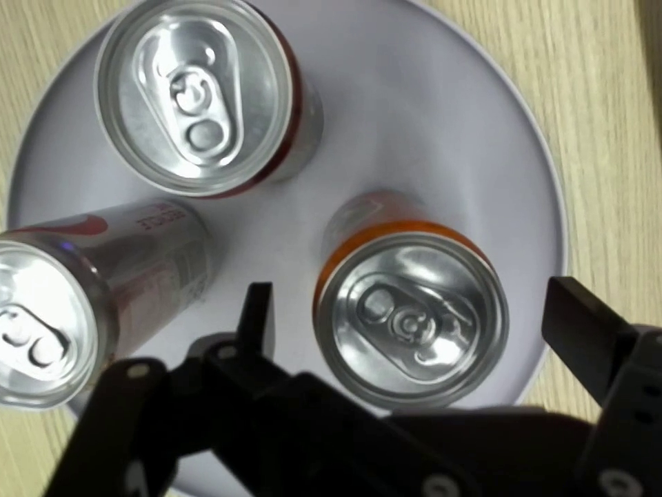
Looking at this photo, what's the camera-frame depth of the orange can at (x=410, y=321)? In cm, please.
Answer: 14 centimeters
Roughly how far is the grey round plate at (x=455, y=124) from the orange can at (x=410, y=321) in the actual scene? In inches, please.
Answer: 5 inches
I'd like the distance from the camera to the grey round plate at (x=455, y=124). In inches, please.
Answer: 9 inches
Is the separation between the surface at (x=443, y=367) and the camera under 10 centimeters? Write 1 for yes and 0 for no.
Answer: 0
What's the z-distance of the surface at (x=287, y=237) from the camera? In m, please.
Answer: 0.25 meters
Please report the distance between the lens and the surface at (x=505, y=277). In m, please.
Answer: 0.24 meters
